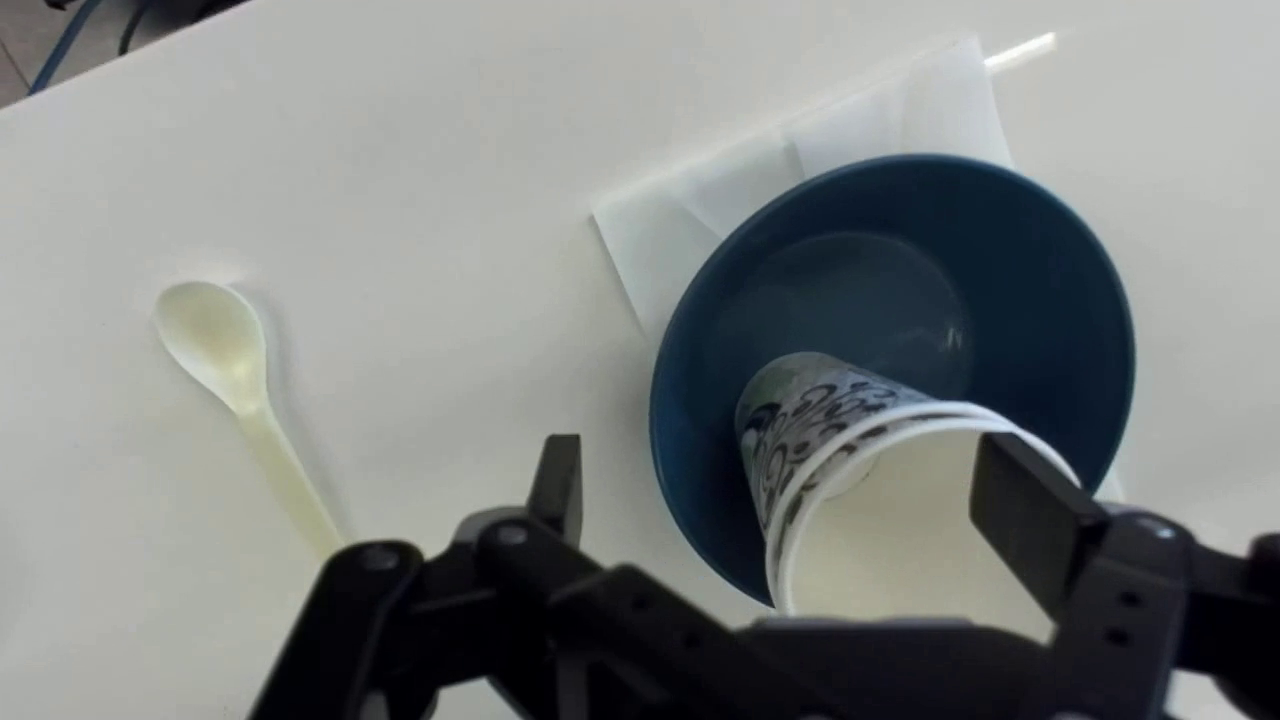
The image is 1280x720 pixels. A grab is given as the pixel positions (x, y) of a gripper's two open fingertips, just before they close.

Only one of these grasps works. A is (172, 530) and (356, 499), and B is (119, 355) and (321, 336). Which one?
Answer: B

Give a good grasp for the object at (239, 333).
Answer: [[168, 409], [321, 312]]

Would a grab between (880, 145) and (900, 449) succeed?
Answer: Yes

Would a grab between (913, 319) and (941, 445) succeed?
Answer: Yes

